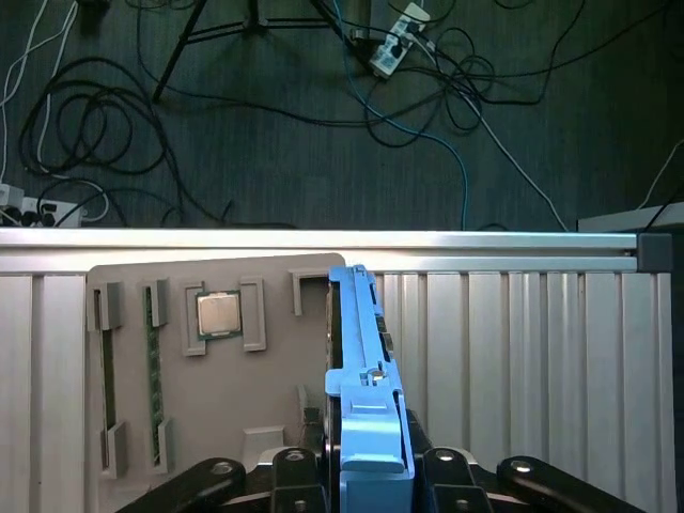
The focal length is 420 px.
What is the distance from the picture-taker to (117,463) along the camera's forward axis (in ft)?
1.024

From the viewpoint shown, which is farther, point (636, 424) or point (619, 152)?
point (619, 152)

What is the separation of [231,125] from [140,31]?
0.357 m

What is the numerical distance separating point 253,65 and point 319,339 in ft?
3.550

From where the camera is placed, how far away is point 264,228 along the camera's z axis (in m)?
1.199

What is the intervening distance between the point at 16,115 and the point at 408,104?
109.1 centimetres

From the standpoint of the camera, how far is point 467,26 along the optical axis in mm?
1310

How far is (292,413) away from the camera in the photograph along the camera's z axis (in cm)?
35.0

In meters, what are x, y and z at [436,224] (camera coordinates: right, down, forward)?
(0.286, -0.114, 1.282)

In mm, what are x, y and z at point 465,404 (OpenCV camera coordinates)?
(113, 130, 386)

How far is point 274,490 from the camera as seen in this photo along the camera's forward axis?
0.304 feet

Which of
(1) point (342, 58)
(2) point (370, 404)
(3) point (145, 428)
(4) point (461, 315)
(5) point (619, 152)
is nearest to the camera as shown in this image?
(2) point (370, 404)

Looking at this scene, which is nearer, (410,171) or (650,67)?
(410,171)

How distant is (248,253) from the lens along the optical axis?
35.7 centimetres

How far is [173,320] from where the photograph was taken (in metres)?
0.335

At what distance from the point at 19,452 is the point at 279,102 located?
108.1cm

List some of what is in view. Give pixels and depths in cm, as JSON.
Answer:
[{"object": "grey parts tray", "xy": [266, 406], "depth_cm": 34.7}, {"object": "disk", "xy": [358, 362], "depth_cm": 13.7}, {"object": "processor", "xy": [219, 313], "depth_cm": 33.7}]

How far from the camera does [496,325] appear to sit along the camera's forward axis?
0.393 meters
